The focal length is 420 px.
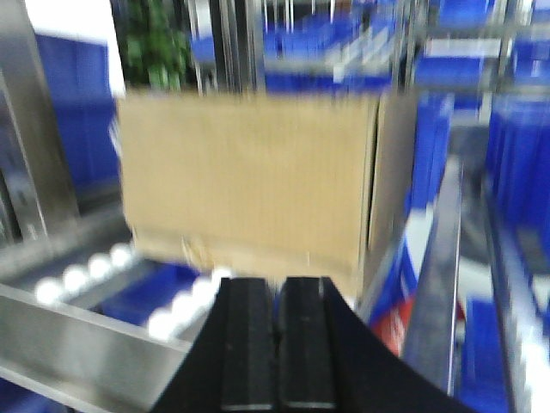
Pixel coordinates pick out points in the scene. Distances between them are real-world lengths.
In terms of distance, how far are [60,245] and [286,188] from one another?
0.321 metres

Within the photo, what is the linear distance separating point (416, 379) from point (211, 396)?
3.5 cm

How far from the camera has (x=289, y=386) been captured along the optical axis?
77 millimetres

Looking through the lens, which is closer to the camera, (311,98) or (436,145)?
(311,98)

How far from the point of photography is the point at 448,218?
22.23 inches

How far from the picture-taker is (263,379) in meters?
0.078

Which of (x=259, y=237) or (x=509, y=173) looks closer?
(x=259, y=237)

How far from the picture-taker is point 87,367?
1.193 feet

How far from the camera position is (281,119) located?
1.304 feet

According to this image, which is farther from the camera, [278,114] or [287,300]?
[278,114]

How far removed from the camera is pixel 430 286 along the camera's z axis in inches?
15.70

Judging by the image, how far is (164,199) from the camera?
0.477 m

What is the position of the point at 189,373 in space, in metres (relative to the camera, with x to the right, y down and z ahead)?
(-0.016, 0.033, 0.079)

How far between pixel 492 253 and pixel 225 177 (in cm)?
39.3

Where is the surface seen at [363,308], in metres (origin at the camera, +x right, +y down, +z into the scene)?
(0.084, 0.110, 0.406)

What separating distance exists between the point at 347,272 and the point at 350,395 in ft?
1.108

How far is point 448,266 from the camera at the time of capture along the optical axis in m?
0.437

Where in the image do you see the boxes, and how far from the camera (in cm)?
(249, 180), 42.3 cm
